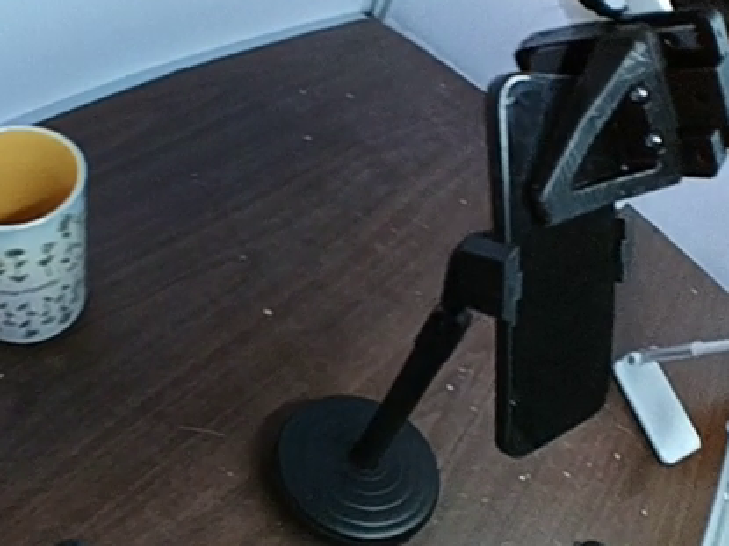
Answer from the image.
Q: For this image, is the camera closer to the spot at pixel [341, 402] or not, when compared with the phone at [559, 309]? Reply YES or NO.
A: NO
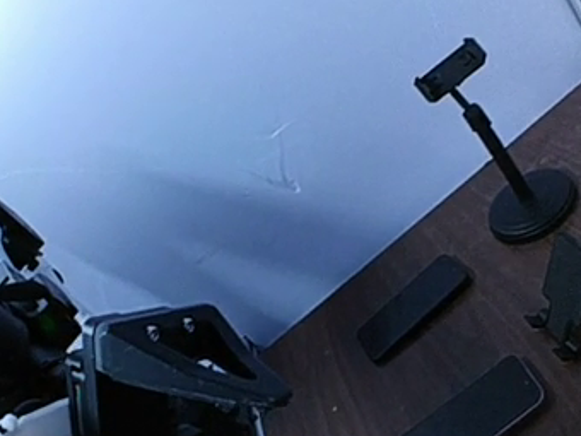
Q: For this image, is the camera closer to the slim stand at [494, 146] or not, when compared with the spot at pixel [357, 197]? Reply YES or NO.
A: YES
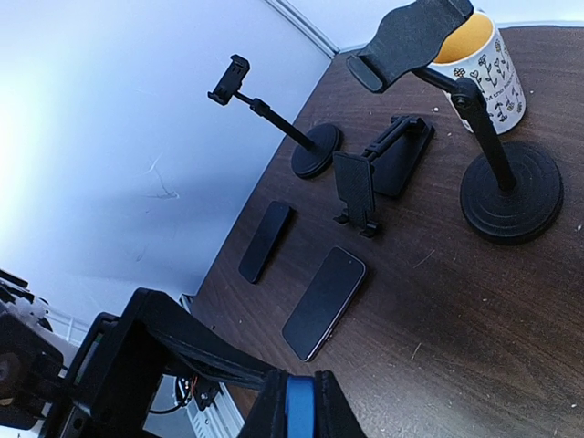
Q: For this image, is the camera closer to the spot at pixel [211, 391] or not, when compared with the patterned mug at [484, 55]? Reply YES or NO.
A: NO
